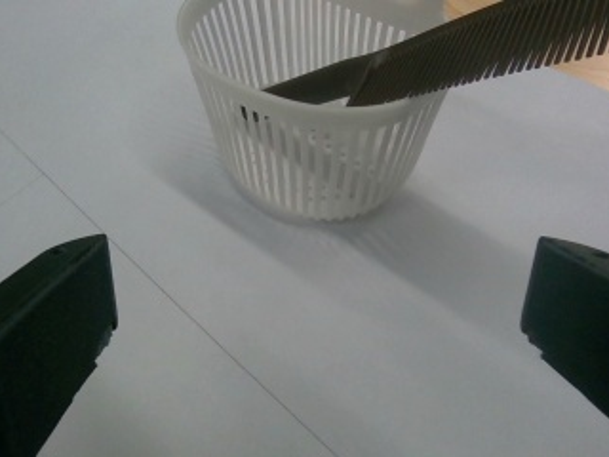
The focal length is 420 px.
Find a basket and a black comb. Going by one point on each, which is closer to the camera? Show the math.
Basket: at (320, 158), depth ≈ 19.2 cm
Black comb: at (518, 35), depth ≈ 14.4 cm
Compare the depths: 14.4 < 19.2
Closer: black comb
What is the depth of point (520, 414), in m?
0.19
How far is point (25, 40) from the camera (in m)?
0.37
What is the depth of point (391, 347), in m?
0.21
